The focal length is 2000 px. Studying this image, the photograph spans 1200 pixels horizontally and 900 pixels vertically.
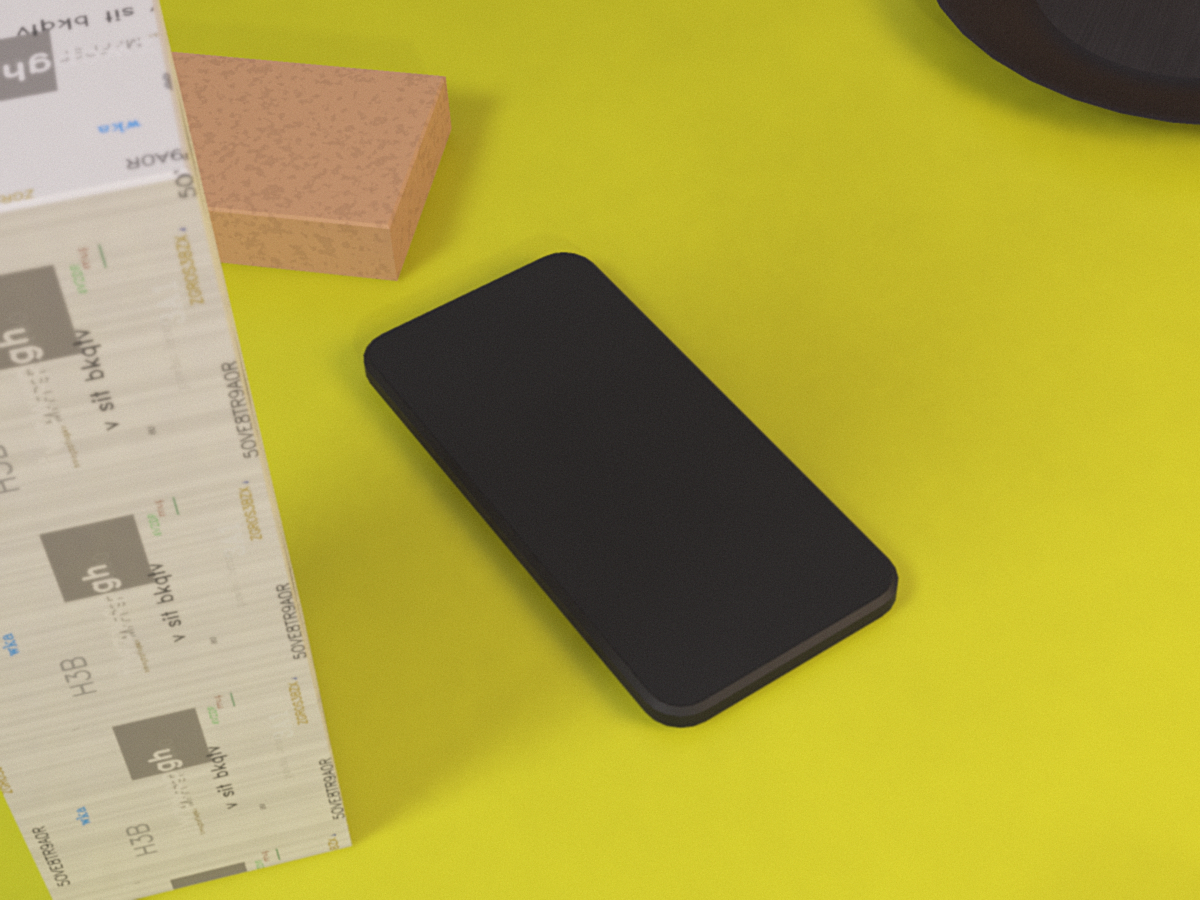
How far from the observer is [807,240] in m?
0.59

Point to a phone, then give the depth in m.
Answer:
(630, 487), 0.516 m

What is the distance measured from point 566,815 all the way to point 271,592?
0.11 meters

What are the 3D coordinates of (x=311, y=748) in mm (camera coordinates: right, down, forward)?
(-61, 63, 425)

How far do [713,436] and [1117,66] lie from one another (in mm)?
204

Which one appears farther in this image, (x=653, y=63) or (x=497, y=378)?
(x=653, y=63)

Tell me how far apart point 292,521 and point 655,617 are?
10.2cm

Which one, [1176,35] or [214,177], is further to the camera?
[1176,35]

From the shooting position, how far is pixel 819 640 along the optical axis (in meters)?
0.48

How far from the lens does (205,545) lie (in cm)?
37.0

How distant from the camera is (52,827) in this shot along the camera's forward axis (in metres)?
0.42

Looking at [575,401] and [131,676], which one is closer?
[131,676]

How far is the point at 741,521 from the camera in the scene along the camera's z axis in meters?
0.51

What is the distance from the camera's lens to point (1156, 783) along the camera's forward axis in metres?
0.46

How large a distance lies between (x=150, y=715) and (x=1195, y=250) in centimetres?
33.6

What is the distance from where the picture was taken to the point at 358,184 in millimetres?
578

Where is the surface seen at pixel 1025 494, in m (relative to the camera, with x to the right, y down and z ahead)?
(0.111, 0.012, 0.521)

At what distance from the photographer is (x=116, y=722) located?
1.317 ft
